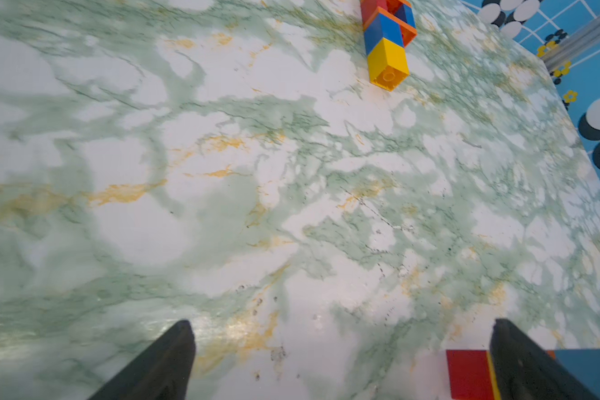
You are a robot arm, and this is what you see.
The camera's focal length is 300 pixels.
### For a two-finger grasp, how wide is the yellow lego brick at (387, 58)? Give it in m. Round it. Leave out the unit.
0.05

